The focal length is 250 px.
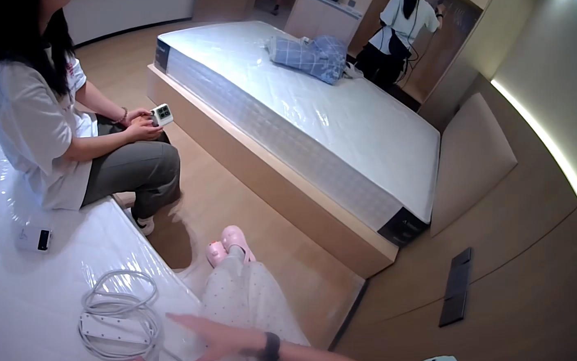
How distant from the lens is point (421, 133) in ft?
4.93

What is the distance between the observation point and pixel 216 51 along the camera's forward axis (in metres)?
1.36

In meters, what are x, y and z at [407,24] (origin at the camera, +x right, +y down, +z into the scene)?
(0.939, -1.233, 1.549)

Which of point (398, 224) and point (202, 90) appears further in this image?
point (202, 90)

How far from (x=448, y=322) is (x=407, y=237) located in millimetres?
630

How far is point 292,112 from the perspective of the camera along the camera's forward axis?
1.16 metres

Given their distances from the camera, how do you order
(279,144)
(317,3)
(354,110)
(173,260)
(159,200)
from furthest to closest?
(317,3)
(354,110)
(279,144)
(173,260)
(159,200)

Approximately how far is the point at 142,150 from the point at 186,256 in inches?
23.95

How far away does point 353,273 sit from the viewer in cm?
128.3

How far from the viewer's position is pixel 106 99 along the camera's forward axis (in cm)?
69.6

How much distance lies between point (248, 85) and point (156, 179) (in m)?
0.72

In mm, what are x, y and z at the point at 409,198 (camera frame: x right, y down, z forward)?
(554, 83, 1052)

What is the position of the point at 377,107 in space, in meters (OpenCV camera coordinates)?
(0.569, -0.463, 1.490)

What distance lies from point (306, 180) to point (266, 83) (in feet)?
1.81

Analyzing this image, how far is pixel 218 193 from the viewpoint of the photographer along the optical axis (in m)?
1.34

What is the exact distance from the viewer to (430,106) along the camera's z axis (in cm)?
188.4

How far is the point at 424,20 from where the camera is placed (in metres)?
1.57

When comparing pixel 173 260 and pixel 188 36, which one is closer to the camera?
pixel 173 260

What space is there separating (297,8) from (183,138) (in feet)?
6.35

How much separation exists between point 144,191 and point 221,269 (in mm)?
390

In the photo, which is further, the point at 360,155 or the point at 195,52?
the point at 195,52

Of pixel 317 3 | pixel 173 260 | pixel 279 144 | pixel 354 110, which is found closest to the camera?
pixel 173 260

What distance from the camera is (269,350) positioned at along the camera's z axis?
33.0 cm
